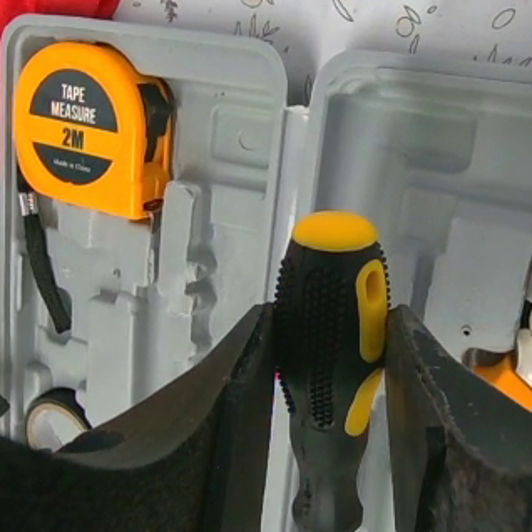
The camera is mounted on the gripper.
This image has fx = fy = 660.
### Quick check: the tape measure @ x=91, y=121 wider than 39 mm?
yes

### How far into the scene is the tape measure @ x=91, y=121, counting from the camera, in millimetres?
225 mm

### how far apart the screwdriver @ x=330, y=317 and the tape measure @ x=91, y=121
Measure in millimetres.
135 mm

### Depth reading at the screwdriver, in millimetres?
134 mm

